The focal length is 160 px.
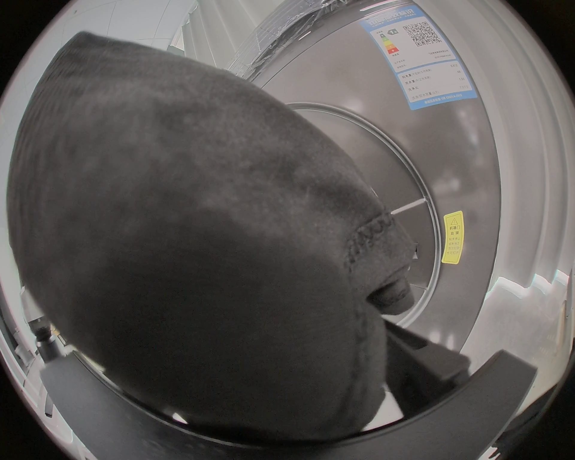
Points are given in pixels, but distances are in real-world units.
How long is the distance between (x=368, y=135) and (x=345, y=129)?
2.5cm

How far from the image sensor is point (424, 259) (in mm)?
133

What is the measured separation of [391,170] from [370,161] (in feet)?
0.076

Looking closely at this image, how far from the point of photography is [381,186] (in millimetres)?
143

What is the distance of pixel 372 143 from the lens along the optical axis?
128 mm

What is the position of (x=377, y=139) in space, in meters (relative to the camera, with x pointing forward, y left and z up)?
(0.122, -0.085, 0.086)

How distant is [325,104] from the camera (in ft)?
0.438

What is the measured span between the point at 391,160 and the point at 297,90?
132 millimetres

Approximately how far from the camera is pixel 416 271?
0.475 feet

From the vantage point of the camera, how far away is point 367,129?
12.3 centimetres

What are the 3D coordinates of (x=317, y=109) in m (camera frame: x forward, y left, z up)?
(0.144, -0.033, 0.133)

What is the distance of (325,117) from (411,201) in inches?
4.96

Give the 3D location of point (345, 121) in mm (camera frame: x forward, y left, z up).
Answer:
(134, -59, 111)

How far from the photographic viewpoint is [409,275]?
0.498 ft

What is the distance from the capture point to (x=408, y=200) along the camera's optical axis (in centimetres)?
12.8

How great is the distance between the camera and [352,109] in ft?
0.396
